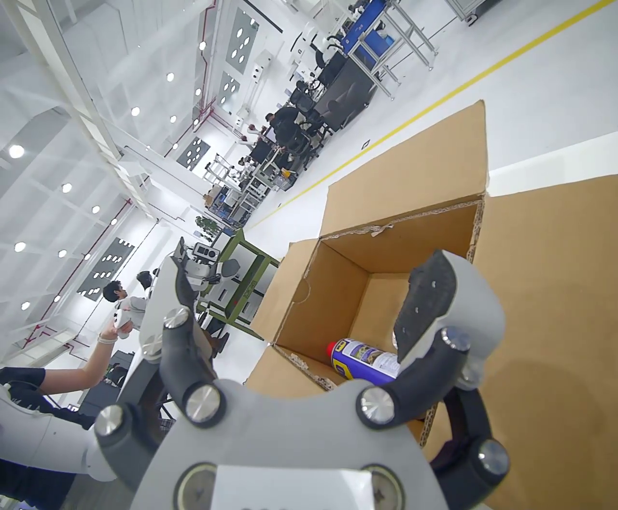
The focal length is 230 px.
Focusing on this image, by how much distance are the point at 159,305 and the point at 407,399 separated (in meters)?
0.091

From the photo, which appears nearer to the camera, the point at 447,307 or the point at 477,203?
the point at 447,307

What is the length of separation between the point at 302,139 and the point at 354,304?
14.897 ft

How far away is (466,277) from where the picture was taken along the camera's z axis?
0.249ft

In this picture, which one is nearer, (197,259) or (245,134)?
(197,259)

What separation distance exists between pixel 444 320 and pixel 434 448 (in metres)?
0.145

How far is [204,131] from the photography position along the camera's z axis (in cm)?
596.0

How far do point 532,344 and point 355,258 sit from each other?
0.363 meters

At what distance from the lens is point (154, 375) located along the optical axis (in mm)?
74

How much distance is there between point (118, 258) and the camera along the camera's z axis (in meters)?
5.696

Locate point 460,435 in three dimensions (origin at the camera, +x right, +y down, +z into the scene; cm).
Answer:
(5.1, 6.0, 6.8)

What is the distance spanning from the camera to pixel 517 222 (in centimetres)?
17.5

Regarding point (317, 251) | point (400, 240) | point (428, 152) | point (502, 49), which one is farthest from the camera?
point (502, 49)

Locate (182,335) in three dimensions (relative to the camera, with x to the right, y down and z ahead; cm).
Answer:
(-4.0, 3.0, 7.6)

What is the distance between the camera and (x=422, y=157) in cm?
29.5

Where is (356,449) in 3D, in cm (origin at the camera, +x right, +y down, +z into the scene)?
(1.2, 4.5, 4.9)

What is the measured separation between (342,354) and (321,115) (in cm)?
448.3

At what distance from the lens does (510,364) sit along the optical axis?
0.136 m

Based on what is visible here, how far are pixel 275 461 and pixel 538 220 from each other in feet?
0.755

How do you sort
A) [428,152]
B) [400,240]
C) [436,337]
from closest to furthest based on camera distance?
[436,337]
[428,152]
[400,240]

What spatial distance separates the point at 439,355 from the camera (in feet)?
0.211

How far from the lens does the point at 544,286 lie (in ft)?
0.462

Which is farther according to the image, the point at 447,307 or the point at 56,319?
the point at 56,319
